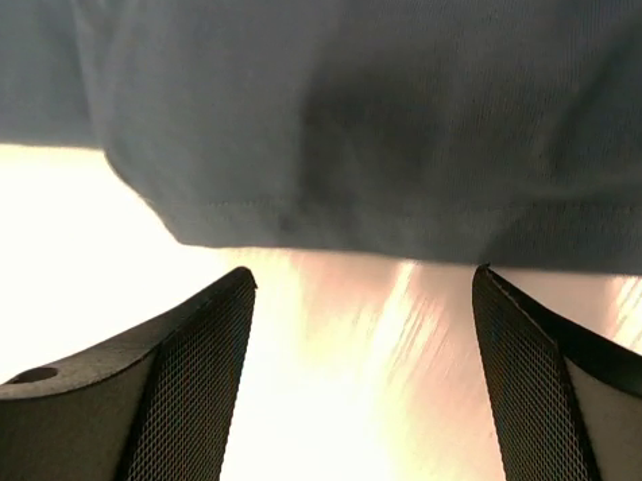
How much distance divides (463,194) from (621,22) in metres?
0.060

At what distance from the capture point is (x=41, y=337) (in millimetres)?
249

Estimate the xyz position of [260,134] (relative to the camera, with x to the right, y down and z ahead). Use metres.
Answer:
(-0.019, -0.034, 0.167)

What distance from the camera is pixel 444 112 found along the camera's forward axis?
0.474ft

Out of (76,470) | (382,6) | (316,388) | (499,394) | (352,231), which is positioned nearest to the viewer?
(76,470)

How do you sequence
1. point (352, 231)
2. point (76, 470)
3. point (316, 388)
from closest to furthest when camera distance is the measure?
point (76, 470) < point (352, 231) < point (316, 388)

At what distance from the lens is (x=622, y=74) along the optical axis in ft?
0.407

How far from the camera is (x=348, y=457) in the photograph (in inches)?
8.05

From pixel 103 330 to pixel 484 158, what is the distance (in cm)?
17.3

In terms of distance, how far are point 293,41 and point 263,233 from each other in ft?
0.207

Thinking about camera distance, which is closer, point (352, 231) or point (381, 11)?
point (381, 11)

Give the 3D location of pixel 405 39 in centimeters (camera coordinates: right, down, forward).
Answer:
(2.4, -5.7, 14.4)

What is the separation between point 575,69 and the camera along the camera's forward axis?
129mm

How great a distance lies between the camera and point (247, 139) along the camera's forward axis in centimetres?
16.9

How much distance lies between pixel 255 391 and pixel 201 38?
0.130m

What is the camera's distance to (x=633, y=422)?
0.195ft

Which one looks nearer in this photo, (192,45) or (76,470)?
(76,470)

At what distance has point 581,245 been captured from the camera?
14.3cm

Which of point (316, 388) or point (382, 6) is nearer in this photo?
point (382, 6)

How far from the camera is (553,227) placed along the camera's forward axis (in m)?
0.143

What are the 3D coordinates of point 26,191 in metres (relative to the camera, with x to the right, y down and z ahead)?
(-0.120, -0.020, 0.224)

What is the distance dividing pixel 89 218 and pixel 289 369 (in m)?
0.098

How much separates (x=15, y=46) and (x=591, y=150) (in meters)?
0.189
